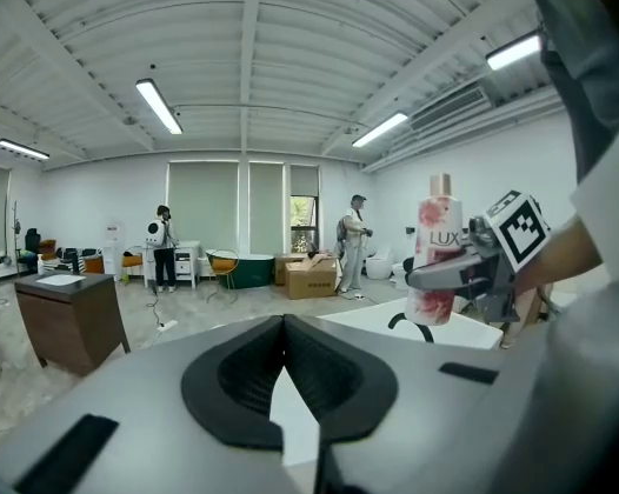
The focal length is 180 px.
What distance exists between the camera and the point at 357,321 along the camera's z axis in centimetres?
105.8

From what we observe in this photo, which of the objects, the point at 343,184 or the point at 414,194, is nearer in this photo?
the point at 414,194

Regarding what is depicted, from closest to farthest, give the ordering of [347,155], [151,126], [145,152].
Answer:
[151,126] < [145,152] < [347,155]

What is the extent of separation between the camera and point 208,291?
261.1 centimetres

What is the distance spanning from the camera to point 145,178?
245.8cm

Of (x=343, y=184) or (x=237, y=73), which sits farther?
(x=343, y=184)

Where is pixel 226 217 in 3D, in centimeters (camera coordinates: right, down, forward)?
(-166.2, -59.9, 328.1)

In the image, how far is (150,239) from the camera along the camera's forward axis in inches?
82.68

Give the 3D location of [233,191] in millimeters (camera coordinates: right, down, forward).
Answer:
(-1521, -1133, 3259)

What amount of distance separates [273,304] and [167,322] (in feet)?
4.49

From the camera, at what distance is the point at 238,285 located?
280.0 cm

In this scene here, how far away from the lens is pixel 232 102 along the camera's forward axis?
1780mm

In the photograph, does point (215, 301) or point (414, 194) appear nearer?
point (215, 301)

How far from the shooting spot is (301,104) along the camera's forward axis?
199.8cm

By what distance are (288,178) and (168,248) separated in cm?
270.7

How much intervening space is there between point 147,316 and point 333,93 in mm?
3608

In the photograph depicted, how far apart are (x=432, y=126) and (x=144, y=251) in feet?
16.61

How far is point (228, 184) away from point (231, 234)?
1.05 m

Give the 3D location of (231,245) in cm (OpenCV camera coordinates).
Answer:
(-159.6, -2.4, 340.2)

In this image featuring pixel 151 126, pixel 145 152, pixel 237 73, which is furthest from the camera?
pixel 145 152

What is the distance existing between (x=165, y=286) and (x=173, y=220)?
1311 millimetres

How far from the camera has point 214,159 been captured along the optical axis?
298.2cm

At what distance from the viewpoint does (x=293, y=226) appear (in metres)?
3.88
